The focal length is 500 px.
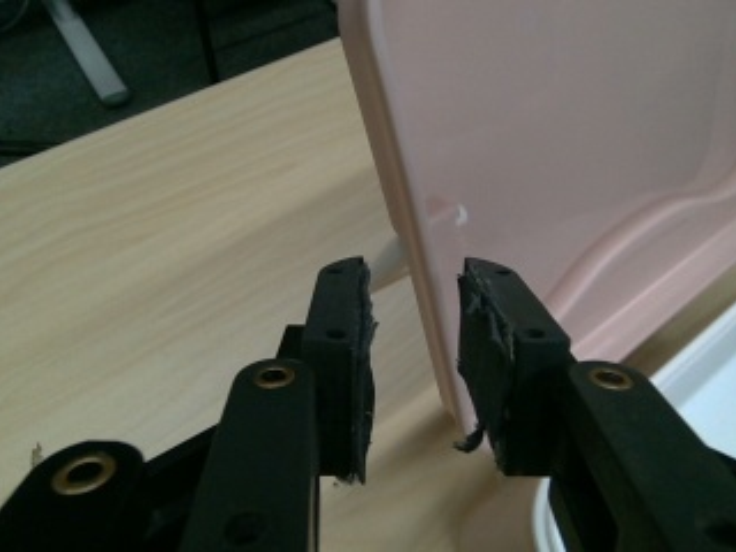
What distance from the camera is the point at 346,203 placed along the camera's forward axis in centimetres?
37.5

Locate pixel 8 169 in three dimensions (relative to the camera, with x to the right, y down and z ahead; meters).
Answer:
(-0.268, -0.080, 0.372)

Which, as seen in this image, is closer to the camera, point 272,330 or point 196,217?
point 272,330

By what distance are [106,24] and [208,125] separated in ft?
4.449

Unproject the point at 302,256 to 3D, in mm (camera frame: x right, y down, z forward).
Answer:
(-45, -14, 349)

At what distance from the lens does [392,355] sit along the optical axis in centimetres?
31.7

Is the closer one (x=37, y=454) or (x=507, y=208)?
(x=507, y=208)

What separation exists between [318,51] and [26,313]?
12.77 inches

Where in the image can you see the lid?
[596, 127]

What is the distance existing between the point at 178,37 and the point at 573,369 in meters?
1.637

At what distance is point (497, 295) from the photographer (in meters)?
0.090

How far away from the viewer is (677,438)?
0.193 feet

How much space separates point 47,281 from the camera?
12.84 inches

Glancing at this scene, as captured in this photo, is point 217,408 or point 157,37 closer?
point 217,408

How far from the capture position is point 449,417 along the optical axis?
29.8 cm

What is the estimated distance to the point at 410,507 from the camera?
0.893 feet

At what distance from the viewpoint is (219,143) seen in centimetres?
39.8

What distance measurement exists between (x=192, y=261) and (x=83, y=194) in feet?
0.338
